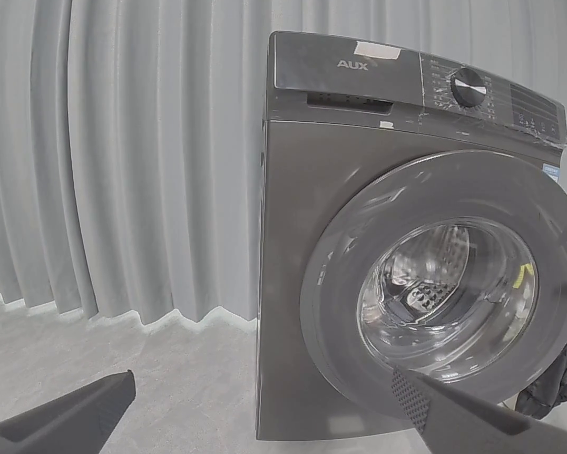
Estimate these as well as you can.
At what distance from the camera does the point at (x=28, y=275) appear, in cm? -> 86.3 centimeters
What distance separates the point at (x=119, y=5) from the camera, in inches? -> 24.9 inches
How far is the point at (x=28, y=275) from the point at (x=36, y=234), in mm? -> 201 millimeters
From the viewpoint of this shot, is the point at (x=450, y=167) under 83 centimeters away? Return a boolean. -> True
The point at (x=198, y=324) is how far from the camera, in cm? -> 101.9 centimeters
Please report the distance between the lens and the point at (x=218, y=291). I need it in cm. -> 102.6 centimeters
